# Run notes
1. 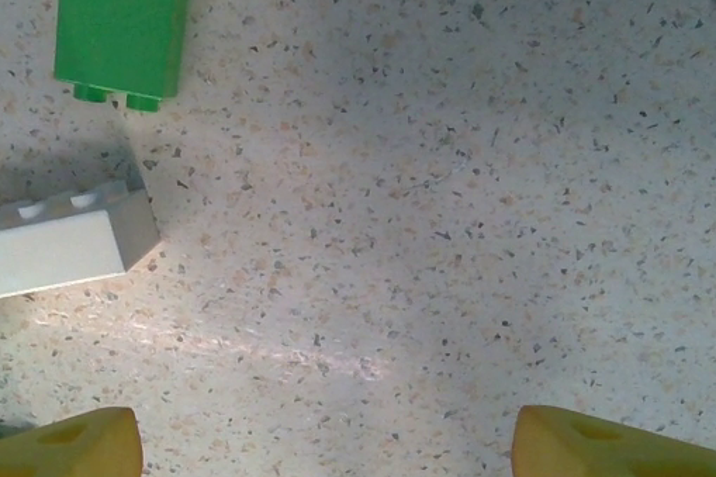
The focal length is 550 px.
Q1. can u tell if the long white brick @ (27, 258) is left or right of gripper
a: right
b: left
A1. b: left

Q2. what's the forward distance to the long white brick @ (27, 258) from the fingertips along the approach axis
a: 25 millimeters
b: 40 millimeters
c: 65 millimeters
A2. c: 65 millimeters

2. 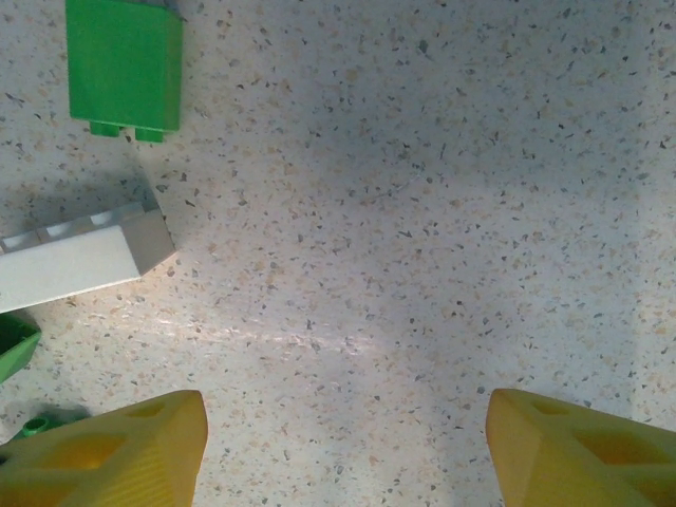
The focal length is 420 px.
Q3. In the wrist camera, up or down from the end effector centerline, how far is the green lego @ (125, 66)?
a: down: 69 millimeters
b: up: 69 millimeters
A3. b: up: 69 millimeters

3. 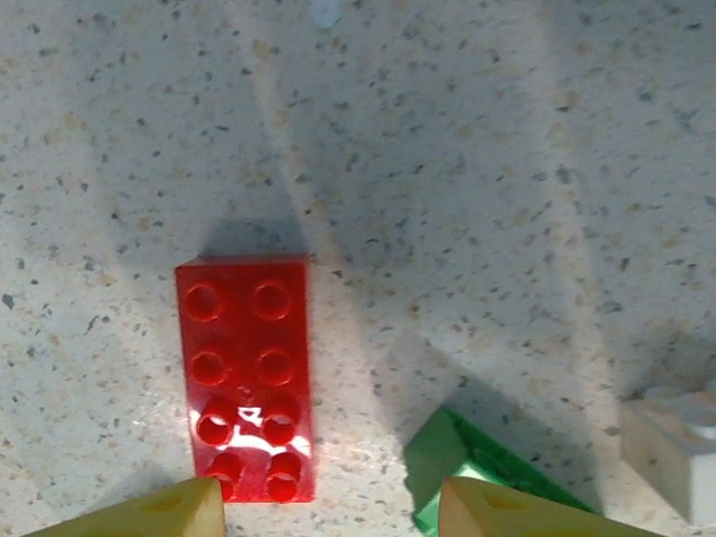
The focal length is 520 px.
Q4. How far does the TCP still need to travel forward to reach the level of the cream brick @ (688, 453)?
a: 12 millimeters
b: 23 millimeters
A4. b: 23 millimeters

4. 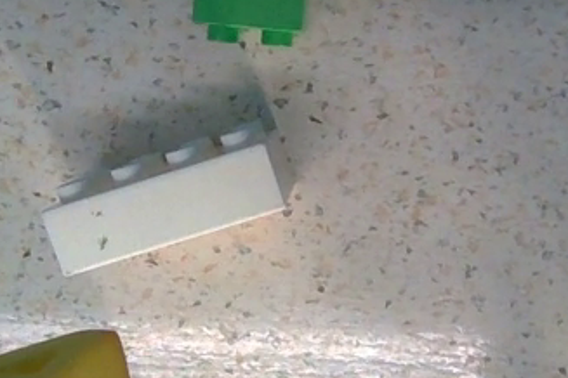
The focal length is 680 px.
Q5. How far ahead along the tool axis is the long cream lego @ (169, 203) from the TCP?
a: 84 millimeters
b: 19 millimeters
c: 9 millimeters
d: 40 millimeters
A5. a: 84 millimeters

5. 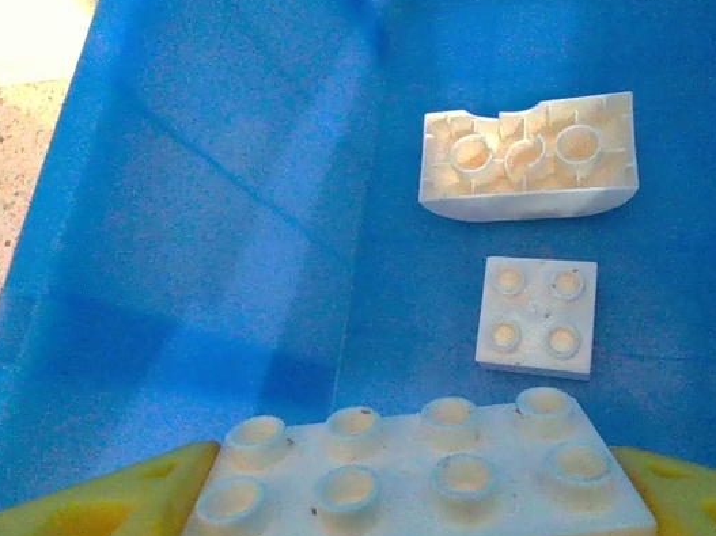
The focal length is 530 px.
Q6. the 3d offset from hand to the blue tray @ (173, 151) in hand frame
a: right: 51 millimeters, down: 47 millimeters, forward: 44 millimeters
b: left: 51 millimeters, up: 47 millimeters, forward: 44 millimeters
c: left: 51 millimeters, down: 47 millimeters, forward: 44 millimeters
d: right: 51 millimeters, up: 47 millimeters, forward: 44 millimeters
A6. b: left: 51 millimeters, up: 47 millimeters, forward: 44 millimeters

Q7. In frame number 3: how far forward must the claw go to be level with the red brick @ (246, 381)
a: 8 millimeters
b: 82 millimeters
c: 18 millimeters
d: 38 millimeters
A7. d: 38 millimeters

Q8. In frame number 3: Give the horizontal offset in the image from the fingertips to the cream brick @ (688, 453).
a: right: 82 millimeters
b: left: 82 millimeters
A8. a: right: 82 millimeters

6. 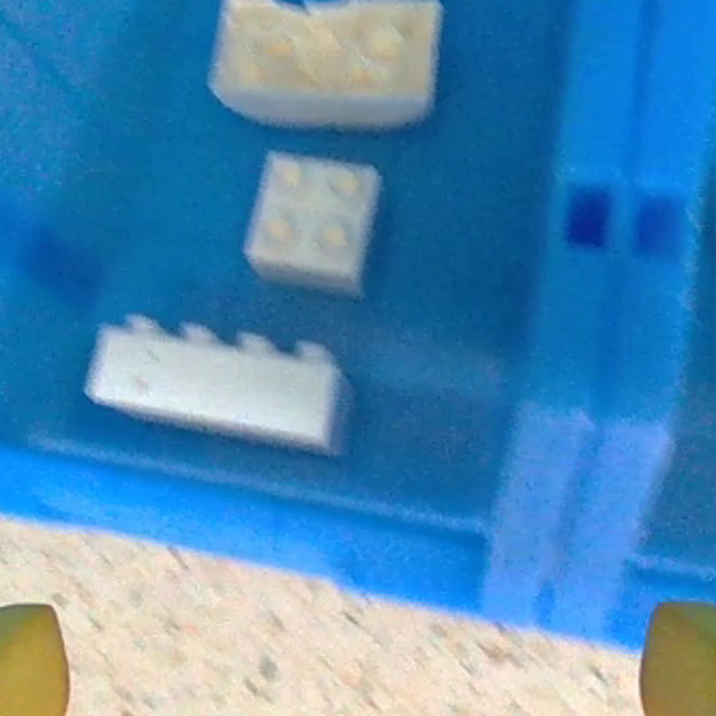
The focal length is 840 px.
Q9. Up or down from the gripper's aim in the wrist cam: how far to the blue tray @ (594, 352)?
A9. Up: 15 millimeters

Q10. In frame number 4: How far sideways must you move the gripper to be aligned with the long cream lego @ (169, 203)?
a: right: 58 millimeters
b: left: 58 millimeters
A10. b: left: 58 millimeters

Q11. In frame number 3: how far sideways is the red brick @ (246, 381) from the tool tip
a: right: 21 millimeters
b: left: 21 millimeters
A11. b: left: 21 millimeters

